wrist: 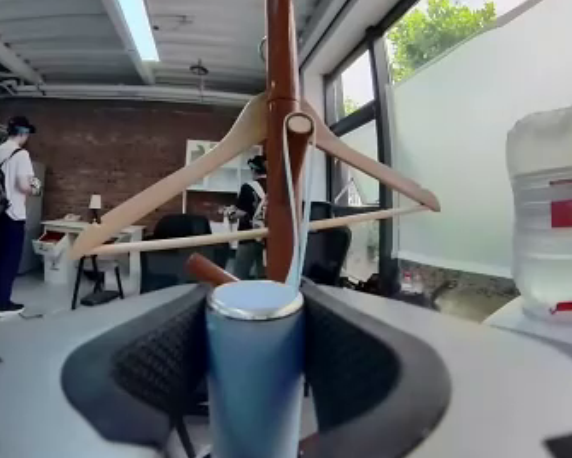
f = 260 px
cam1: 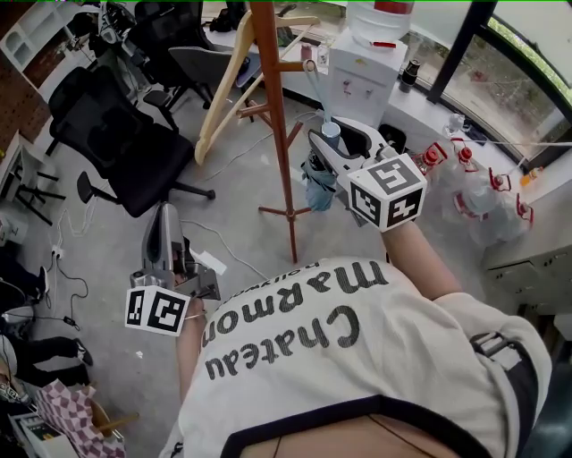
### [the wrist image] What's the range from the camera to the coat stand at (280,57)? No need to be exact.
approximately 0.2 m

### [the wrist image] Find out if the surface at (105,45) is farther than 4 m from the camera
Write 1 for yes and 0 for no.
0

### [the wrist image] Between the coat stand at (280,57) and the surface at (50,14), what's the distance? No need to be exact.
approximately 3.2 m

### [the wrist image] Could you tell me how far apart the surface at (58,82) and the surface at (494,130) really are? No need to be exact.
approximately 5.2 m

